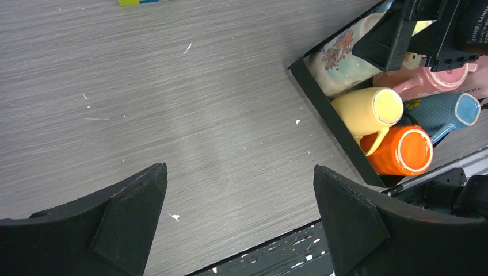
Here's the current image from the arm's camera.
Along the approach direction, how far must the gripper still advance to reach the blue mug at (444, 112)? No need to be exact. 217 mm
Determine if the end effector, advanced 82 mm along its pointing direction, would still be short of the orange cup. yes
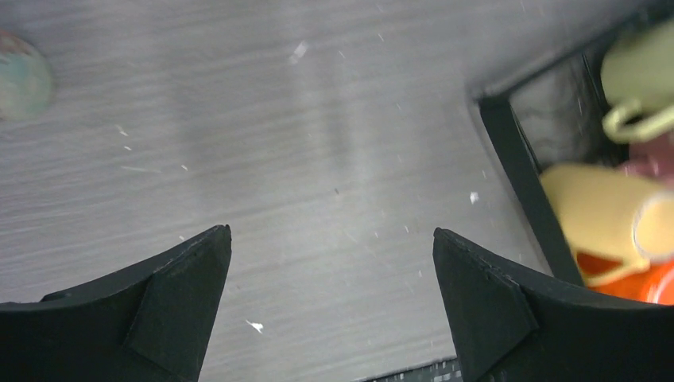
Along the approach direction, how far must the gripper still advance to reach the mug at (637, 67)? No need to be exact. 204 mm
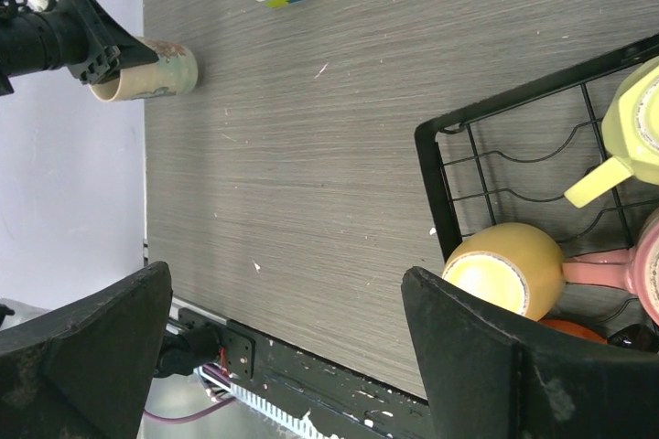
Along the approach direction, how far must the gripper still advance to reach the bottom-up pink mug? No need to be exact. 30 mm
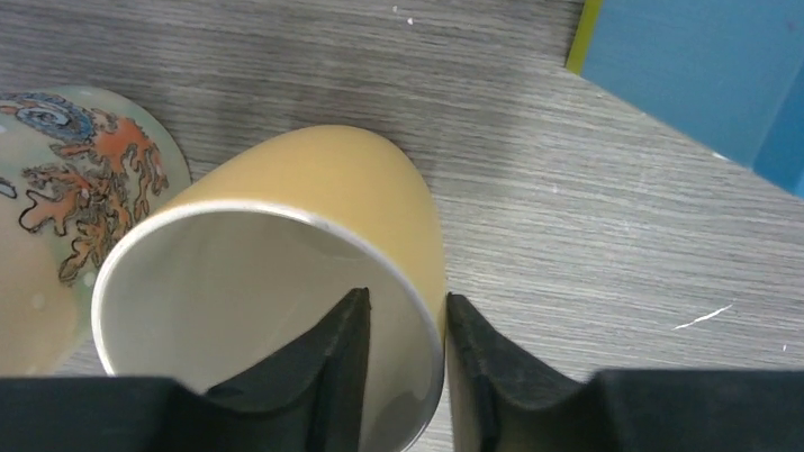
Along the approach direction, how far must the gripper still advance to reach the mug at (61, 163)? No need to be exact. 23 mm
